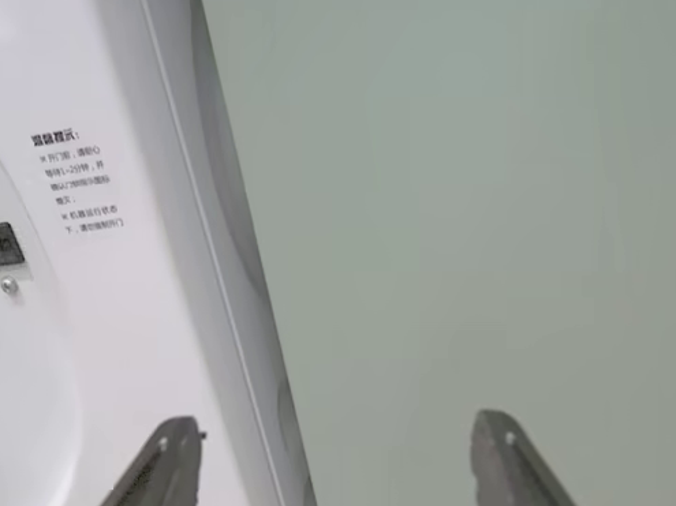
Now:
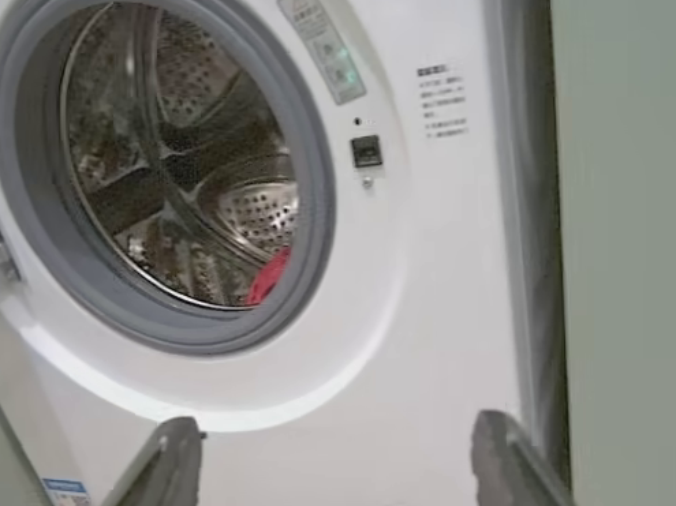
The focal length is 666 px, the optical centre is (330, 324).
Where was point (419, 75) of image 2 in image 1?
[37, 145]
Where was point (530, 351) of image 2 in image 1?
[263, 492]
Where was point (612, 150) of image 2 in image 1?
[323, 243]
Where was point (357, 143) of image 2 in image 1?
out of view
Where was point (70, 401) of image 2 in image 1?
out of view
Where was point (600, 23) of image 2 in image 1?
[280, 72]
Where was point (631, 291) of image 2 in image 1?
[374, 416]
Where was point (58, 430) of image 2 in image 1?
out of view
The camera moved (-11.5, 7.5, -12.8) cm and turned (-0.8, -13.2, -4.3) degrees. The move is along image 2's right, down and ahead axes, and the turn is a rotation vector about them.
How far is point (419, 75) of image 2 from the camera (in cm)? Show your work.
In image 1: (37, 145)
Lens distortion: small
Without the rotation = (37, 145) rotated by (0.8, 13.2, 4.3) degrees = (218, 133)
Parallax in x = 218 - 419 = -201 px
Pixels from centre = 218 - 330 = -112 px
Depth = (focal length * move right - pixels from centre * move ahead) / parallax = (666 * (-11.5) - (-112) * (-12.8)) / (-201) = (-7659 - 1433.6) / (-201) = -9092.6 / (-201) = 45.2 cm
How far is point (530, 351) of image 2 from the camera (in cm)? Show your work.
In image 1: (263, 492)
Lens distortion: small
Without the rotation = (263, 492) rotated by (0.8, 13.2, 4.3) degrees = (405, 483)
Parallax in y = 483 - 351 = 132 px
Pixels from centre = 483 - 324 = 159 px
Depth = (focal length * move down - pixels from centre * move ahead) / parallax = (666 * 7.5 - 159 * (-12.8)) / 132 = (4995 - (-2035.2)) / 132 = 7030.2 / 132 = 53.3 cm
